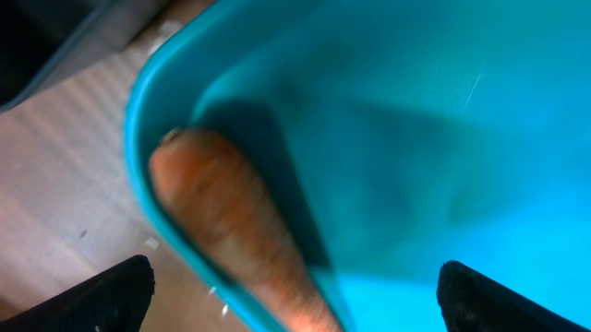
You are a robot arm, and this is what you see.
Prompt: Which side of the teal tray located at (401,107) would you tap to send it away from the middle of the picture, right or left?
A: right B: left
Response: B

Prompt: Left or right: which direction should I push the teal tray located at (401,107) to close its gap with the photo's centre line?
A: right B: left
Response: B

